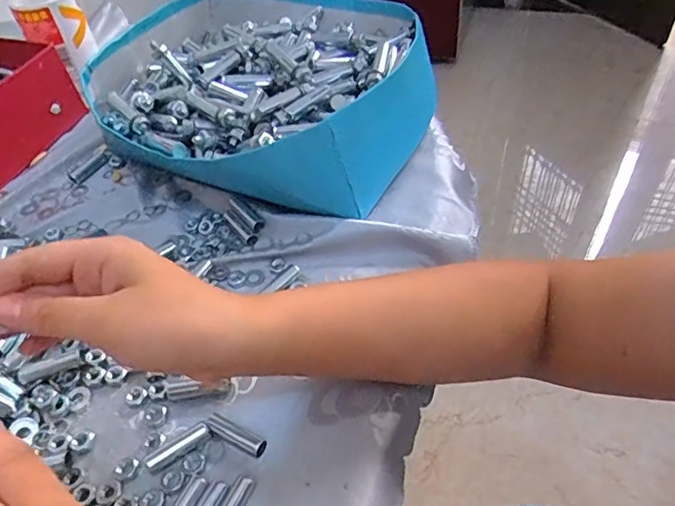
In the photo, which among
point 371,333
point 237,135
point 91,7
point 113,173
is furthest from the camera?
point 91,7

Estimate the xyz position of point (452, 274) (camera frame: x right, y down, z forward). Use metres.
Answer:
(0.073, 0.014, 0.333)

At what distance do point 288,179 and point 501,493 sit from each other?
0.905 m

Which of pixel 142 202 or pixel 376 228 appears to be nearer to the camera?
pixel 376 228

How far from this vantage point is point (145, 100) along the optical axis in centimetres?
42.6

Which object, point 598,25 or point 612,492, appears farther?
point 598,25

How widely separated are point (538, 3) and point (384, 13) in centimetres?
244.7

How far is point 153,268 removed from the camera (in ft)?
0.830

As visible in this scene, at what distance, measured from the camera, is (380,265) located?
40.2cm

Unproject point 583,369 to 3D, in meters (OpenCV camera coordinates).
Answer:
(0.153, 0.072, 0.328)

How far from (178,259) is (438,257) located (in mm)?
203

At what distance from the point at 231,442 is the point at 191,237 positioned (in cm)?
18.6

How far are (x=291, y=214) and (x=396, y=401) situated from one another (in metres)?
0.175

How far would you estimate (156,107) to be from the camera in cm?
43.0

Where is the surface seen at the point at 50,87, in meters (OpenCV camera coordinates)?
(-0.287, -0.165, 0.527)

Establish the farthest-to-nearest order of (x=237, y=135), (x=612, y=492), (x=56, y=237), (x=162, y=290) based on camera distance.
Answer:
(x=612, y=492) → (x=56, y=237) → (x=237, y=135) → (x=162, y=290)

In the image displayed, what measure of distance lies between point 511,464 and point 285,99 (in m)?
0.909

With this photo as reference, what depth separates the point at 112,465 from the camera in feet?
1.016

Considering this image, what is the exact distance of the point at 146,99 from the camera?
42.6 centimetres

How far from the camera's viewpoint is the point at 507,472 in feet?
3.399

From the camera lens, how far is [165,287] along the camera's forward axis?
0.247m

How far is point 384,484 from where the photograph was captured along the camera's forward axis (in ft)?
1.002

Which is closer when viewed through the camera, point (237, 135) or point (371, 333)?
point (371, 333)
